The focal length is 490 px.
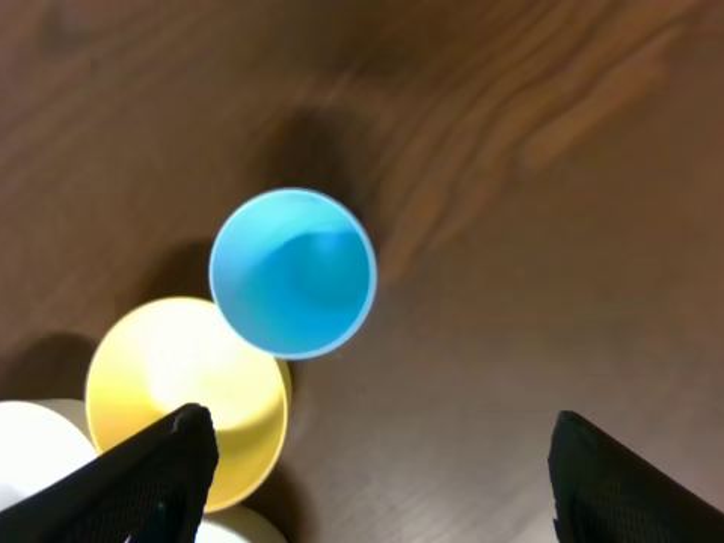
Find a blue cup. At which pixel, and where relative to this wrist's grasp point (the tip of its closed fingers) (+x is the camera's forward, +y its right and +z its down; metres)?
(293, 272), offset (0.204, -0.044, -0.034)

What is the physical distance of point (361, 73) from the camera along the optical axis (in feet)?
0.959

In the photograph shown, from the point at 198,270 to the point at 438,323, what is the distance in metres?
0.154

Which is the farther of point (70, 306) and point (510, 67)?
point (70, 306)

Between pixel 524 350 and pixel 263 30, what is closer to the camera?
pixel 524 350

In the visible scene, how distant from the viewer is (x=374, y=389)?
0.967 ft

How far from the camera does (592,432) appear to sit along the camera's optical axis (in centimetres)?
8.4

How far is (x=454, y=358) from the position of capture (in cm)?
28.6

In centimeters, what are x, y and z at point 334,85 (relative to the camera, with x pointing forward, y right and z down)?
(29.5, -1.7, -11.2)

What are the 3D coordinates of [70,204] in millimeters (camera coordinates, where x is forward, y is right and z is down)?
(328, -194, -45)

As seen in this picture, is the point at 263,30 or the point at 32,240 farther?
the point at 32,240

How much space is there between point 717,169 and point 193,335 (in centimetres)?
32.0

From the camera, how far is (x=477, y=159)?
11.08 inches

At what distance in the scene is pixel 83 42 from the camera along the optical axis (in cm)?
32.4

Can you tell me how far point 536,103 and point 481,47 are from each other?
4.5 centimetres

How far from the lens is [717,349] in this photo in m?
0.261

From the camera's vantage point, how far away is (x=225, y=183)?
12.15 inches

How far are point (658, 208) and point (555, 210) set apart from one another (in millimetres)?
55

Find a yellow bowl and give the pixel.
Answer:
(184, 394)
